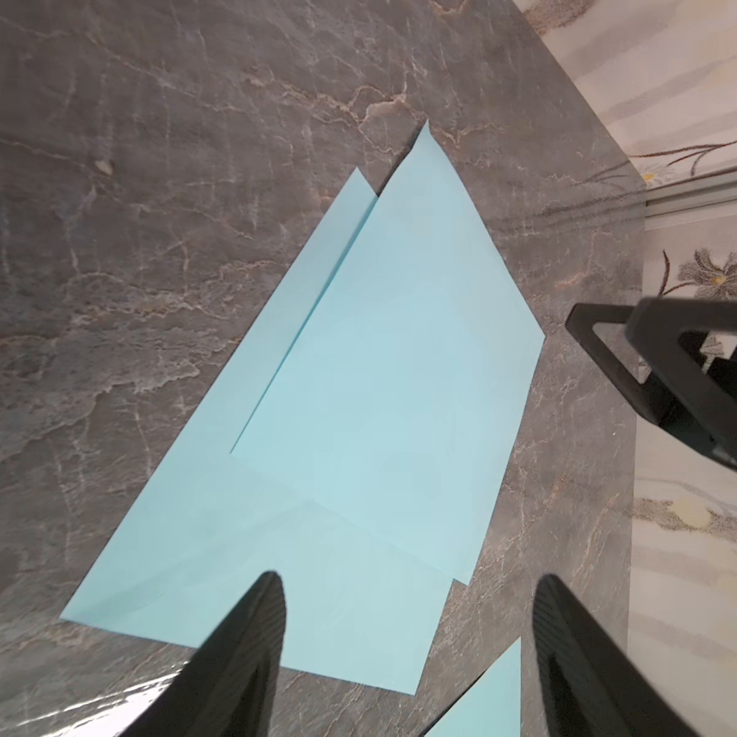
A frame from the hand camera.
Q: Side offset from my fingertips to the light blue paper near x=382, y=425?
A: left by 1.0 centimeters
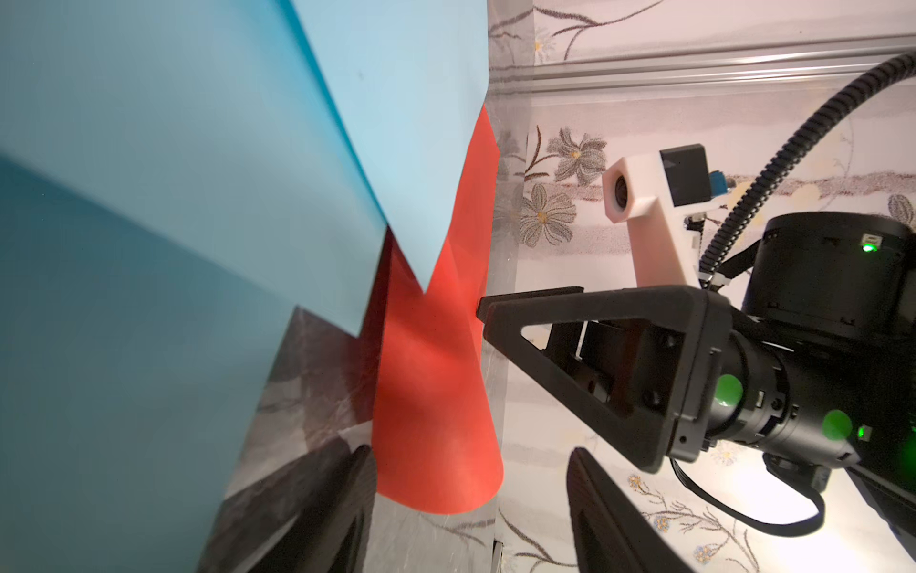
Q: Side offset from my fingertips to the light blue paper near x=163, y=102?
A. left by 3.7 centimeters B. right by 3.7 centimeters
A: A
